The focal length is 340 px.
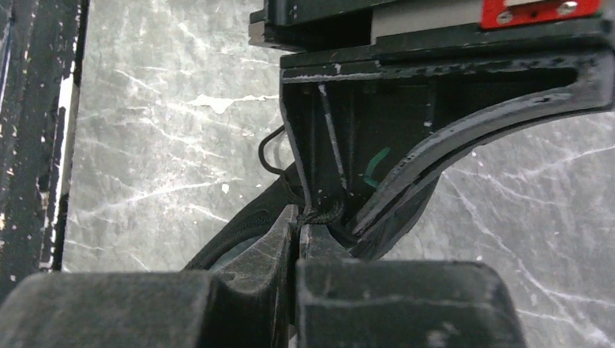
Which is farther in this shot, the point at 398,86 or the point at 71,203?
the point at 71,203

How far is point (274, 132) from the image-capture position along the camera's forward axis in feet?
1.026

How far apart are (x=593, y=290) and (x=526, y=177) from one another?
4.23 inches

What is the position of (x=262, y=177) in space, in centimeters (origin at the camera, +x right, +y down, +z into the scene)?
(-3.9, 0.3, 30.3)

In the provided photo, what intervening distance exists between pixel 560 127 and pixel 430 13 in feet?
1.057

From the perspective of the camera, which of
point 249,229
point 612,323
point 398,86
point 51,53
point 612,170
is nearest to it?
point 398,86

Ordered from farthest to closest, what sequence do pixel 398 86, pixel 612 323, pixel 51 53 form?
pixel 51 53, pixel 612 323, pixel 398 86

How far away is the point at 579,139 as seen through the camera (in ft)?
1.035

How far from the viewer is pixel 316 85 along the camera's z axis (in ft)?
0.426

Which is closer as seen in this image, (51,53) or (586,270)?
(586,270)

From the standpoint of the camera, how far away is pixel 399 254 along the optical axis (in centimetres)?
28.7

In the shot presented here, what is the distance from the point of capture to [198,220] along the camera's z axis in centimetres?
29.3

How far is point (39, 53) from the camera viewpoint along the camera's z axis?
33.1 centimetres

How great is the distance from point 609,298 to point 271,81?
1.154 ft

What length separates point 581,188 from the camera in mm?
303

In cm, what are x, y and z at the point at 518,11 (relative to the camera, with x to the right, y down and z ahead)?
(4.1, -3.1, 6.4)

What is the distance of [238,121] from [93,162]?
13.1 cm

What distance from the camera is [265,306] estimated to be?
0.188ft

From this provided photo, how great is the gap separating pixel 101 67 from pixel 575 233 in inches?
18.16

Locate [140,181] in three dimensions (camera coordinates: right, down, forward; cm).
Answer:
(-14.5, 0.7, 30.1)

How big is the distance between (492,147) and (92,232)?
1.181 feet

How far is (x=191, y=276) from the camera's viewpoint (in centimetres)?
3.6

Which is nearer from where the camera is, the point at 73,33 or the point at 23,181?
the point at 23,181
